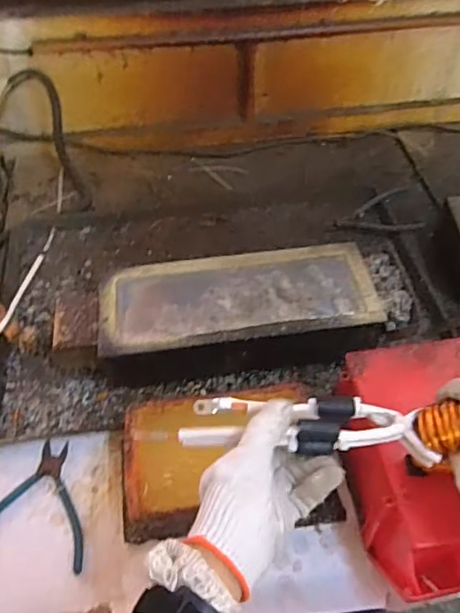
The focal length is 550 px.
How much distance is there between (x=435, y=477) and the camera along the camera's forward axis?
1.594 ft

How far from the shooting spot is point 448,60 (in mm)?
1037

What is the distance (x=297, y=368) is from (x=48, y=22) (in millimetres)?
698

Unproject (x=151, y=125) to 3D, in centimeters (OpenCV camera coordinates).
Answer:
(-15.3, -35.3, 109.0)

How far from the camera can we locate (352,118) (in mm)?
1111

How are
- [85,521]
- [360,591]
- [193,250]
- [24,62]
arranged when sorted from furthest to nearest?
[24,62]
[193,250]
[85,521]
[360,591]

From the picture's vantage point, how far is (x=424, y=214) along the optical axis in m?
0.953

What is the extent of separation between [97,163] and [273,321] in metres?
0.588

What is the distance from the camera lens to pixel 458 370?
1.900 ft

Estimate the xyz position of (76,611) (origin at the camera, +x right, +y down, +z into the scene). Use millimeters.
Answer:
(-149, 296, 535)

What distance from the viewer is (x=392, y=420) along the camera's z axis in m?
0.465

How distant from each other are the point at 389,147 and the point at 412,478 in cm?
77.1

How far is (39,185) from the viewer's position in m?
1.020

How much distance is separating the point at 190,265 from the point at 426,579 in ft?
1.493

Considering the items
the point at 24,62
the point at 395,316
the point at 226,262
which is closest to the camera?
the point at 395,316

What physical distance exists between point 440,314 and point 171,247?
413 mm

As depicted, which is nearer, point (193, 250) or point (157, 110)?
point (193, 250)

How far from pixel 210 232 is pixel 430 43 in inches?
21.66

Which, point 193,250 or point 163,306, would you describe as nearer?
point 163,306

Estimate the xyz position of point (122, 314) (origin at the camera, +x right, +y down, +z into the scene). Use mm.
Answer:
(-132, 10, 680)

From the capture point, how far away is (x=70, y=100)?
1.030 metres

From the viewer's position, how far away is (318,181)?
1.015 m

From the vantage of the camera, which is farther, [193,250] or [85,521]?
[193,250]
